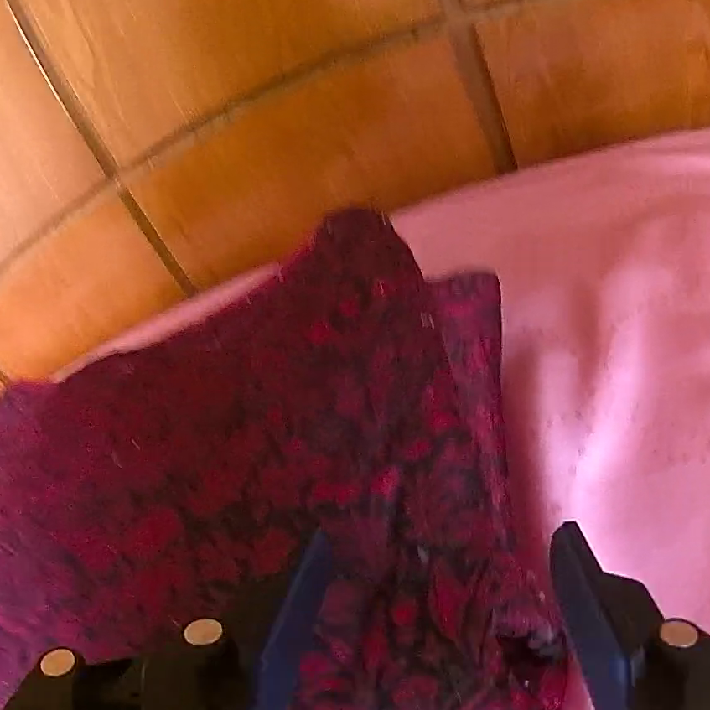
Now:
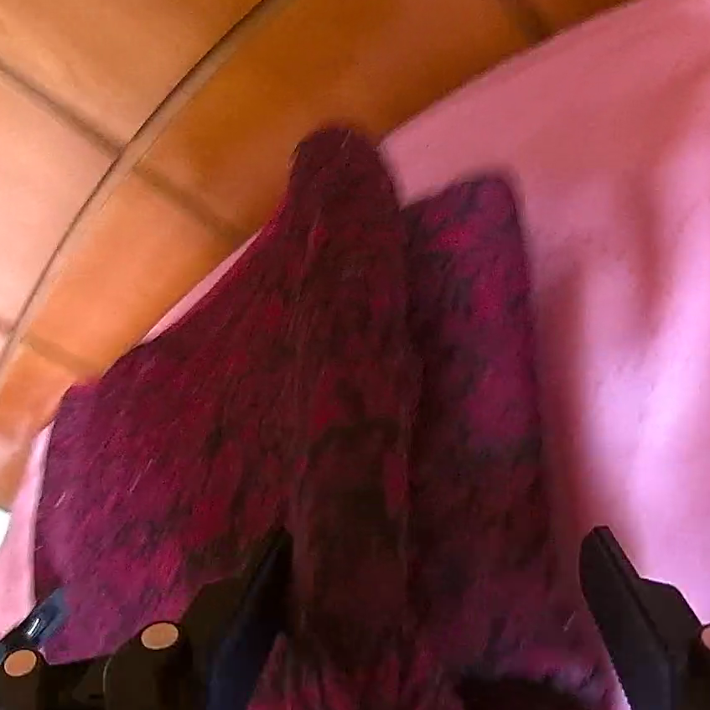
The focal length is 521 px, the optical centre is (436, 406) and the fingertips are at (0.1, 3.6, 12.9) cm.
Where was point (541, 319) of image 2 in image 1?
[504, 381]
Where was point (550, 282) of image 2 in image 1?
[509, 356]
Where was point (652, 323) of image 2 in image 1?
[590, 387]
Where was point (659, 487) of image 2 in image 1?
[591, 503]
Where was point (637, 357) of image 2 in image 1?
[577, 410]
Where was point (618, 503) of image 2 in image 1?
[559, 513]
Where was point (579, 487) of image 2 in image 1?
[530, 502]
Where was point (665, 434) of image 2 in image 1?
[597, 466]
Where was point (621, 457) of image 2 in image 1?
[562, 479]
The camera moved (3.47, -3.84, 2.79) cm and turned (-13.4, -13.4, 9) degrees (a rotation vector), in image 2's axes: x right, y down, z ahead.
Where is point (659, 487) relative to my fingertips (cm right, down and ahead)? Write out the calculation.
Same point in image 1: (591, 503)
Lens distortion: large, but it has little effect on this depth
With the camera's turn undone = (591, 503) rotated by (13.4, 13.4, -9) degrees = (739, 346)
Shift in y = 346 − 487 = -141 px
Pixels from centre = 346 − 406 = -60 px
Depth = (focal length × move down − pixels from centre × move ahead) / shift = (521 × (-3.84) − (-60) × 2.79) / (-141) = (-2000.64 − (-167.4)) / (-141) = -1833.24 / (-141) = 13.0 cm
Right of the camera ≈ 6.0 cm
Down from the camera ≈ 2.2 cm
From the fingertips = (right, down, depth) − fingertips = (6.0, 2.2, 13.0) − (0.1, 3.6, 12.9) = (5.9, -1.4, 0.1) cm
Between the fingers? no
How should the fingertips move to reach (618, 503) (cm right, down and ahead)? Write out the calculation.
Same point in image 1: (559, 513)
Lens distortion: small
With the camera's turn undone = (559, 513) rotated by (13.4, 13.4, -9) degrees = (702, 362)
Shift in y = 362 − 503 = -141 px
Pixels from centre = 362 − 406 = -44 px
Depth = (focal length × move down − pixels from centre × move ahead) / shift = (521 × (-3.84) − (-44) × 2.79) / (-141) = (-2000.64 − (-122.76)) / (-141) = -1877.88 / (-141) = 13.3 cm
Right of the camera ≈ 4.9 cm
Down from the camera ≈ 2.6 cm
From the fingertips = (right, down, depth) − fingertips = (4.9, 2.6, 13.3) − (0.1, 3.6, 12.9) = (4.8, -1.0, 0.4) cm
Between the fingers? maybe
